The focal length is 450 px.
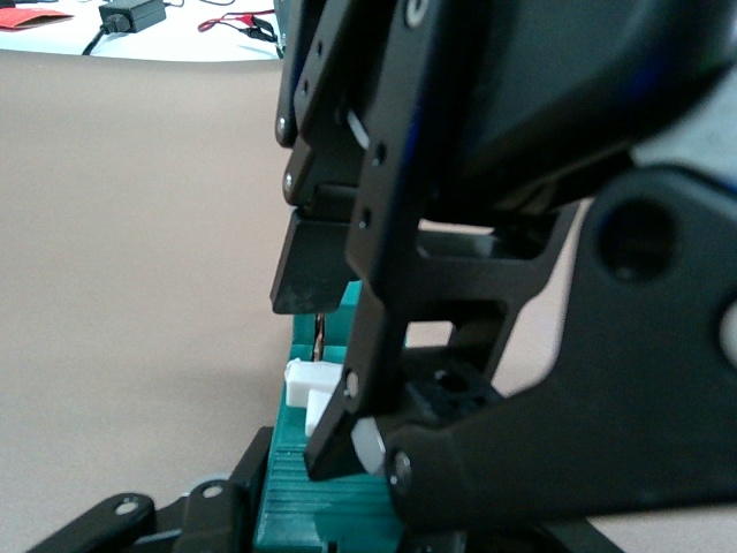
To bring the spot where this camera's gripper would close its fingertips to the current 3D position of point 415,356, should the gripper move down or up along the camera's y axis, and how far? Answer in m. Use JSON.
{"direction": "up", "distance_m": 0.045}

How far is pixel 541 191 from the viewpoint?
0.075m

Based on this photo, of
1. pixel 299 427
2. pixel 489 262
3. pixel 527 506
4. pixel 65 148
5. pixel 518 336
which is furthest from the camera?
pixel 65 148

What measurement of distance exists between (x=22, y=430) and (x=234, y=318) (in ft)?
0.290

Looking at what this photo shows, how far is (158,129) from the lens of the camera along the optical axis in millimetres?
368

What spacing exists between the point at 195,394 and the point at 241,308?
5.1 cm

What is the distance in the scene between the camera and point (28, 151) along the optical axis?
1.076 ft

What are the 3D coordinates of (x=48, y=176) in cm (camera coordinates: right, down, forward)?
(-22.0, -7.1, 30.1)

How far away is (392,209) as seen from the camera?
2.92 inches

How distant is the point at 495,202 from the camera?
7.3 cm

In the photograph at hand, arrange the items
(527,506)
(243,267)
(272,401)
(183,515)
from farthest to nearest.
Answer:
(243,267), (272,401), (183,515), (527,506)

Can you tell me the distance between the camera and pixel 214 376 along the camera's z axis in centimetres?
18.7

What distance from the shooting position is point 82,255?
0.790ft

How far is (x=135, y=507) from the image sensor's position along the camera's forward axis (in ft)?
0.349

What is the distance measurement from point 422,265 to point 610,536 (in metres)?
0.128

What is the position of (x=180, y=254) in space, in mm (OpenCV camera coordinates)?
(-106, -15, 246)

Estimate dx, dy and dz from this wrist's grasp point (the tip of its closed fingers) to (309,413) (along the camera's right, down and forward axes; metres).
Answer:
(-0.007, -0.026, -0.040)

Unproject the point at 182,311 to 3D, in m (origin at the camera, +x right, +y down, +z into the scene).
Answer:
(-0.091, 0.014, 0.214)

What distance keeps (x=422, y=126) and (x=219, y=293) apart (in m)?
0.180

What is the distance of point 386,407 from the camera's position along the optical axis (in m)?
0.096

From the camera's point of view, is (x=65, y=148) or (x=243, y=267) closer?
(x=243, y=267)

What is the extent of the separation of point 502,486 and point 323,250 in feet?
0.295

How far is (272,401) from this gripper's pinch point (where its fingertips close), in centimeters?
3.6

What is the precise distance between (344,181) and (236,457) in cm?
10.7

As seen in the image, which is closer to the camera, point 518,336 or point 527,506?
point 527,506

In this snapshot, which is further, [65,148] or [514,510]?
[65,148]

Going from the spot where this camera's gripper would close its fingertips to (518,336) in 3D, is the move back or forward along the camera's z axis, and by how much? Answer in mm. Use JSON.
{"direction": "forward", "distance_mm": 48}
